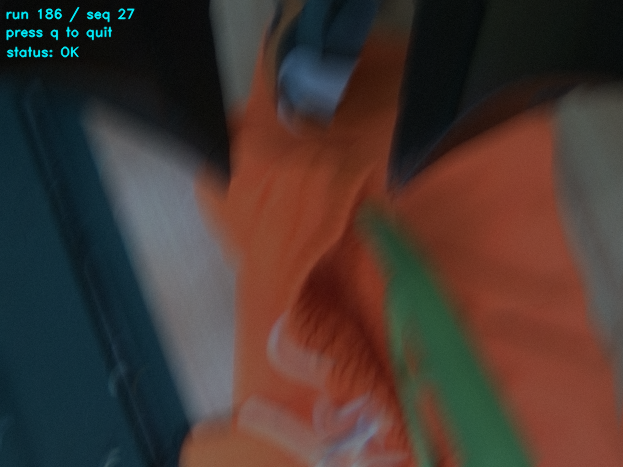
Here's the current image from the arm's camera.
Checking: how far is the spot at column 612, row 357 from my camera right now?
The depth is 0.236 m.
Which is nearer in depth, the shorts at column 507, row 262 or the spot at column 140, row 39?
The spot at column 140, row 39, I think.
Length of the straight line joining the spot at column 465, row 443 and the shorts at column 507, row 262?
They're about 0.195 m apart.
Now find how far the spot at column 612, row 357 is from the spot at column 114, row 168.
It's about 0.304 m.
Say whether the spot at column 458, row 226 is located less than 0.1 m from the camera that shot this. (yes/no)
no
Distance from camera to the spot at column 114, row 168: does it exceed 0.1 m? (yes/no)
yes
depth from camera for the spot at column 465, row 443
Looks like 0.070 m.
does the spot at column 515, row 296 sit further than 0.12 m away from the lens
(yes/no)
yes
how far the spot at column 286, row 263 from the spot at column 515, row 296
Approximately 0.133 m.
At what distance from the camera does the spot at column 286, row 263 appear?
0.182 m, roughly.
